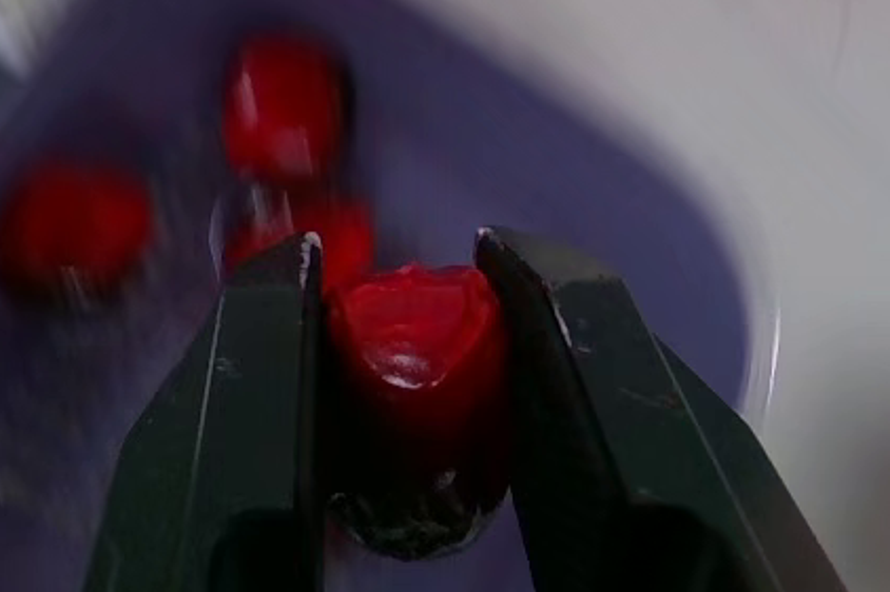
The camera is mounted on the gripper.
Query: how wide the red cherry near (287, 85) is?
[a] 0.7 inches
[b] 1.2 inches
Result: b
